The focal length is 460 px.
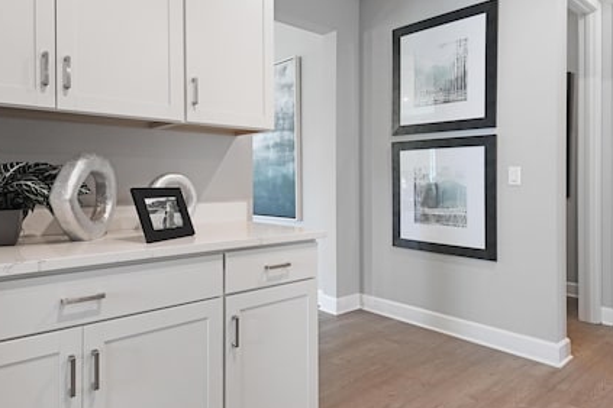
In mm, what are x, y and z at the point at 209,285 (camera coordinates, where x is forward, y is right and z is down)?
(1540, -323, 271)

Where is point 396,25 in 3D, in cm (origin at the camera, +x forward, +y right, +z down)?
(366, 71, -141)

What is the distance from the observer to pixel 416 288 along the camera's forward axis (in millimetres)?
3593

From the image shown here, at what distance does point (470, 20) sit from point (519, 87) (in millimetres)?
605

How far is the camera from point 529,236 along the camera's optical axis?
289 centimetres

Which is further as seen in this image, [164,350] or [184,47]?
[184,47]

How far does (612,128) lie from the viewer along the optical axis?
347 cm

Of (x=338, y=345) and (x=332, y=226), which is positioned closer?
(x=338, y=345)

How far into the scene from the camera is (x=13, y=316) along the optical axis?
1.15m

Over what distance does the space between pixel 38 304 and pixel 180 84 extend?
0.96 meters

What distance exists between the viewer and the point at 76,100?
1.53m

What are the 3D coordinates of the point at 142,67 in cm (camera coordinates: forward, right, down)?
(168, -60, -50)

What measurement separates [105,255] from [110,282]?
88 millimetres

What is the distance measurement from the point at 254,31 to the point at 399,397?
192cm

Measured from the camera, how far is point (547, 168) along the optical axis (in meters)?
2.80

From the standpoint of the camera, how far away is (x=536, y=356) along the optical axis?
2865mm

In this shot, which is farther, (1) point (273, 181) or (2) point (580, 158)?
(1) point (273, 181)

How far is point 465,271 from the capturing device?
326cm

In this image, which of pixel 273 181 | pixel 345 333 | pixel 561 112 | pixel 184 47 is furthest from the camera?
pixel 273 181

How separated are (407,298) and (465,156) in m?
1.20

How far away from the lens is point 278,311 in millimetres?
1744

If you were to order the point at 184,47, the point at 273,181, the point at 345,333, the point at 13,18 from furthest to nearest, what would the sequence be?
the point at 273,181, the point at 345,333, the point at 184,47, the point at 13,18

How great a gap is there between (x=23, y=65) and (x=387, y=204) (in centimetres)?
287
